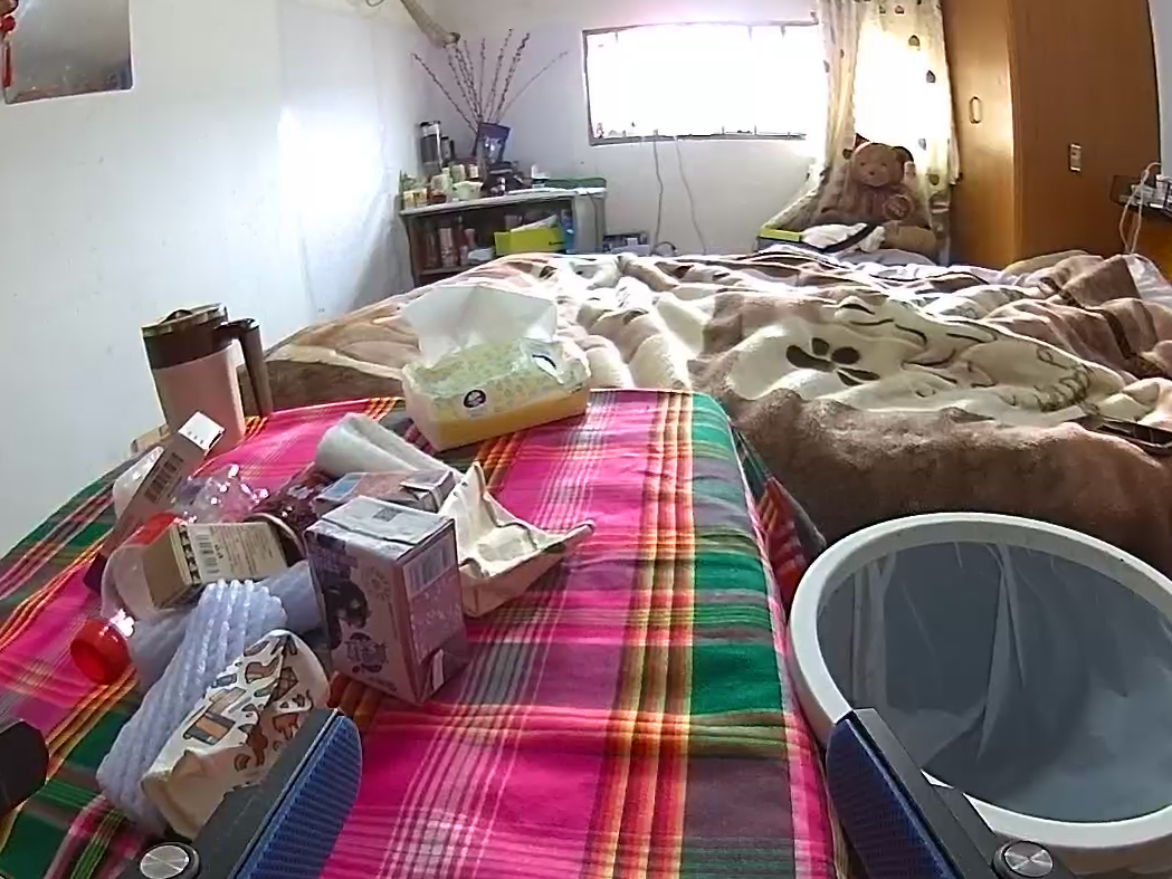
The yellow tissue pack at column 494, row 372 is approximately 12.9 centimeters in width.
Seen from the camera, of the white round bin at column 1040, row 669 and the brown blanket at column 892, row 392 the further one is the brown blanket.
